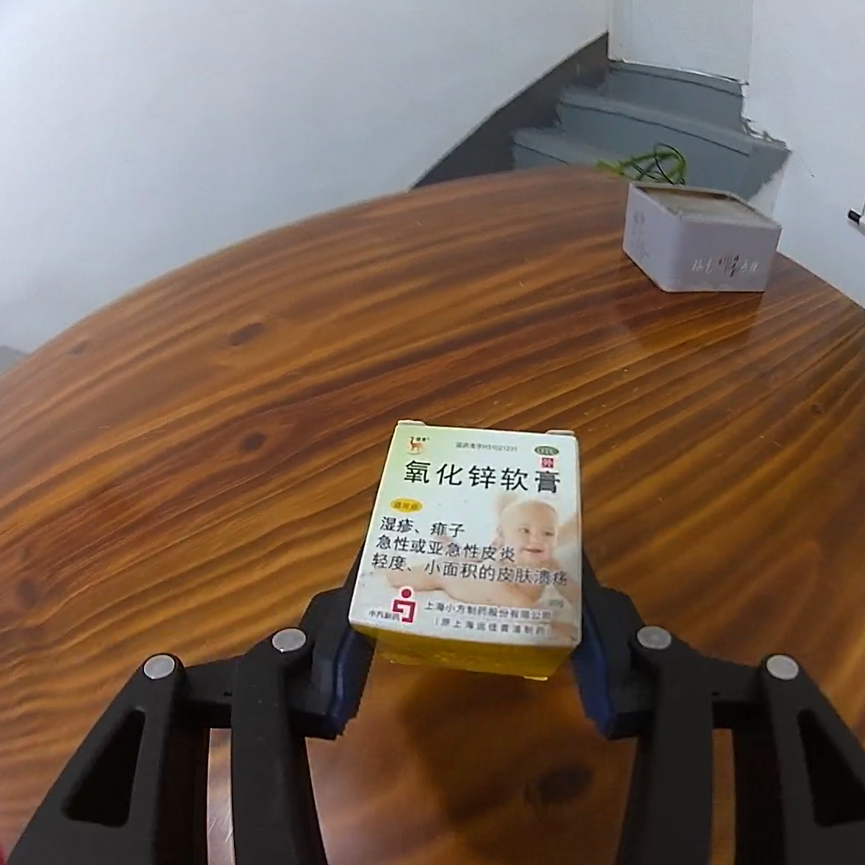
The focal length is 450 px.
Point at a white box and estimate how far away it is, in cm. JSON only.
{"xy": [696, 239], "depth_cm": 25.6}
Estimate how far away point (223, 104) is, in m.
0.987
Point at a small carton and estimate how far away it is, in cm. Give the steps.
Position in the image: (468, 577)
Endpoints: (365, 541), (580, 557)
Size in the image = sqrt((580 - 365)^2 + (557 - 541)^2) = 216 px
Physical size ≈ 4.4 cm
Distance = focal length * physical size / size in the image = 450 * 4.4 / 216 = 9.2 cm
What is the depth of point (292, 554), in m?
0.169
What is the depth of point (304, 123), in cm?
116.3
